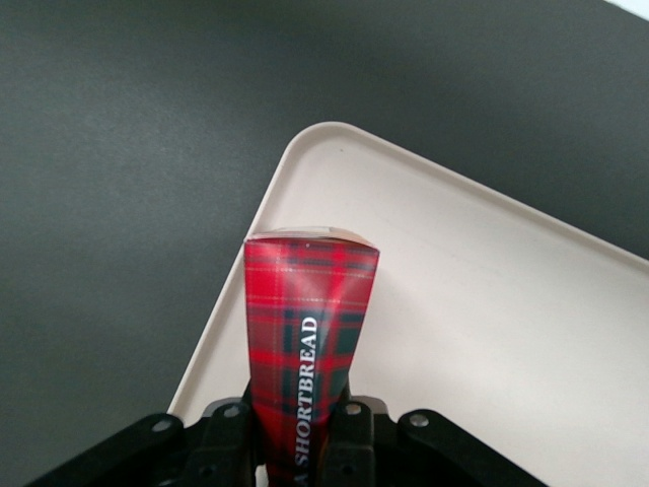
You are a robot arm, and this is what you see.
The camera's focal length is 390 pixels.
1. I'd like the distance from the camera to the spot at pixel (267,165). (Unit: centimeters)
About 26.2 cm.
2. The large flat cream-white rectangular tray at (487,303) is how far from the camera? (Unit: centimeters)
About 26.7 cm.
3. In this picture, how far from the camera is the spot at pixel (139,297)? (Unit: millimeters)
About 249 mm.
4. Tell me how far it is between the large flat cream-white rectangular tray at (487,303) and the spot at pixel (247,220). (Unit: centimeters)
About 17.0 cm.
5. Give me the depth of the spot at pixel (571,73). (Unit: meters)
About 0.287 m.
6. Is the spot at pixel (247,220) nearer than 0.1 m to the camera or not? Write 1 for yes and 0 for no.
0
